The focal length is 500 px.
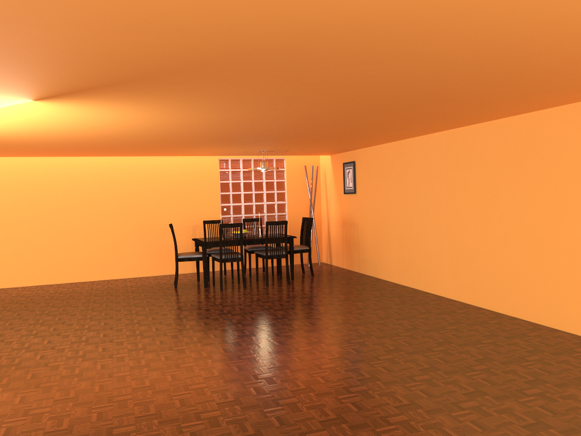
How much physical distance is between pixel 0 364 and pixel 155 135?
2.32m

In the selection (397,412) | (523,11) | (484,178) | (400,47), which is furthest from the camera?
(484,178)

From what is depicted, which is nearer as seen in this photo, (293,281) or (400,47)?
(400,47)

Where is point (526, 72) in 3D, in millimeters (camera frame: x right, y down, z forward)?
(1246, -769, 2659)

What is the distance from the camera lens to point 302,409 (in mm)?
2599

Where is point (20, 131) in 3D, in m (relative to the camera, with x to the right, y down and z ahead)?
(-2.24, -0.72, 4.18)

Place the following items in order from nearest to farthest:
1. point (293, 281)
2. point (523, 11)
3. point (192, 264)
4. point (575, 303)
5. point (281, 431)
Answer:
point (523, 11) < point (281, 431) < point (575, 303) < point (293, 281) < point (192, 264)

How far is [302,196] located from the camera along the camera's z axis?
812 cm

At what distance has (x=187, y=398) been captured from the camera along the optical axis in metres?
2.79

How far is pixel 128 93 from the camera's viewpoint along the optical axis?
287 centimetres

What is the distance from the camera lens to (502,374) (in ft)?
9.81

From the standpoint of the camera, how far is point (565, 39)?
2090 mm

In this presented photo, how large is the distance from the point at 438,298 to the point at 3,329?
13.6 ft

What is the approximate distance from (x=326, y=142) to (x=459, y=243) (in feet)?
6.22

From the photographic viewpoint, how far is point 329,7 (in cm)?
165

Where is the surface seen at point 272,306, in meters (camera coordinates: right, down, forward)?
(-0.18, 0.89, 5.05)

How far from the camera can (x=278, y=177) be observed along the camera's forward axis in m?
8.00

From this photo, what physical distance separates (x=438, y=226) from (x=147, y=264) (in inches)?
167

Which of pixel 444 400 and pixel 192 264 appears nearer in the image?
pixel 444 400

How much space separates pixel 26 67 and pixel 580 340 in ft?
12.6

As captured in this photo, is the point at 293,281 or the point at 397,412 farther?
the point at 293,281

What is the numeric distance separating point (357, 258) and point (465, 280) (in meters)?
2.32

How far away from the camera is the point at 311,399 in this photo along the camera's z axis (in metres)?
2.73
